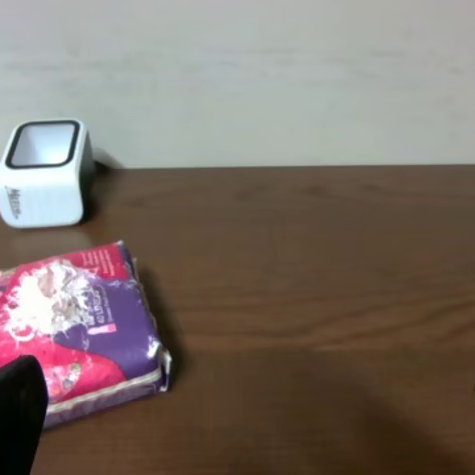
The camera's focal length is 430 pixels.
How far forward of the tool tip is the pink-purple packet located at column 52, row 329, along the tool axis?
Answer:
roughly 13.4 centimetres
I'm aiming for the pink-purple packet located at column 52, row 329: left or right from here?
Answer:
left
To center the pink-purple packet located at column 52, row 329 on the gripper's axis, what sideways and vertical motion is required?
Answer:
left 12.0 centimetres, down 8.4 centimetres
